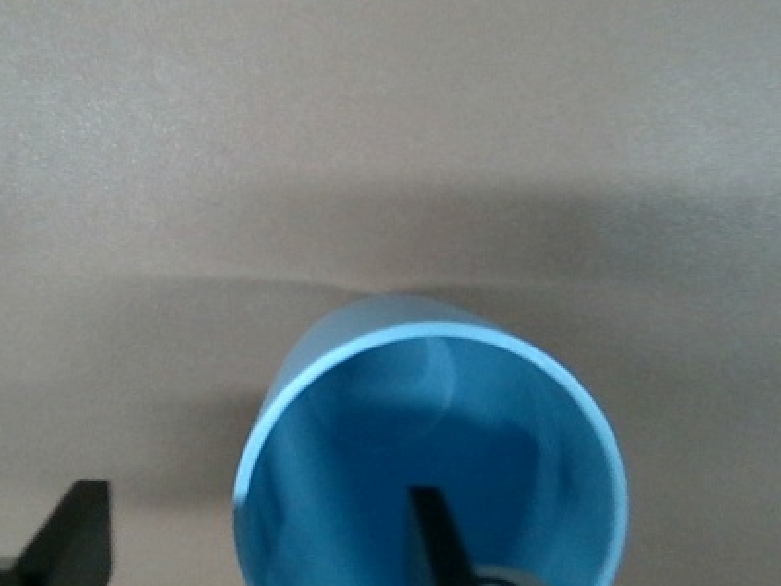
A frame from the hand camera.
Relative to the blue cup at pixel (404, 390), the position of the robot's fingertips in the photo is lower.
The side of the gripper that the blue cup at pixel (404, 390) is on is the right.
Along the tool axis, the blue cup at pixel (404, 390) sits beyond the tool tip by 90 millimeters.
